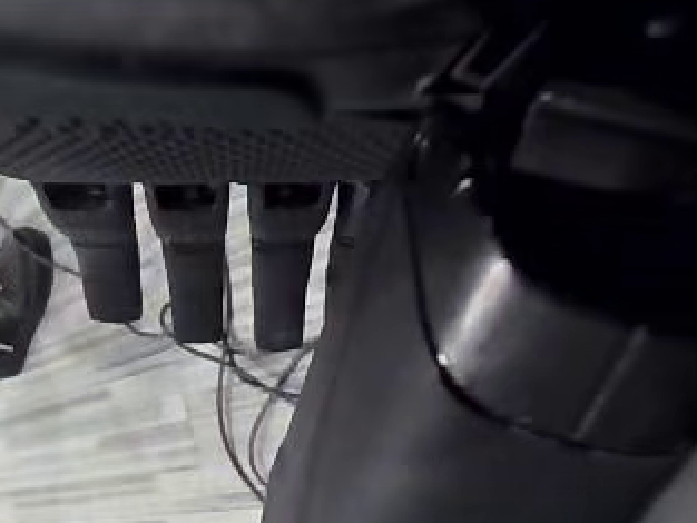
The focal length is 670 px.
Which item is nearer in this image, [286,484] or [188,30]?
[188,30]

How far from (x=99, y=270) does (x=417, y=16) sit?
10.5 cm

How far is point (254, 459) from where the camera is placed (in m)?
0.750

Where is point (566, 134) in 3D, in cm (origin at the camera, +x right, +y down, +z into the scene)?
(1.7, -1.0, 5.8)

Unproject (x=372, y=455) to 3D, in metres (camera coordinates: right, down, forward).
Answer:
(0.002, 0.020, 0.067)

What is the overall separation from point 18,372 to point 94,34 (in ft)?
3.628

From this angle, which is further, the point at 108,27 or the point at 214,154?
the point at 214,154

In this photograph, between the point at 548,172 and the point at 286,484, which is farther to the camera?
the point at 286,484

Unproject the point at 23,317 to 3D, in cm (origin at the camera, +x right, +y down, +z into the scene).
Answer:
(-48.2, 8.2, 96.7)

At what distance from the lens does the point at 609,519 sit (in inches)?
2.55

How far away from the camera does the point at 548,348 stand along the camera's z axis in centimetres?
5.6

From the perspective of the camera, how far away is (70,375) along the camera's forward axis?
959mm

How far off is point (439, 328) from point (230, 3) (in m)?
0.030

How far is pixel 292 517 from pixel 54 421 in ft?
3.398

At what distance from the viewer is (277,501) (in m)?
0.086

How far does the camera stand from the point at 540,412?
0.059m

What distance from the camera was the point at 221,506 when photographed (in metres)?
0.781

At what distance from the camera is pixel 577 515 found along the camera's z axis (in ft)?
0.209

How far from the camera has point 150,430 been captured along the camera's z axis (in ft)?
2.804
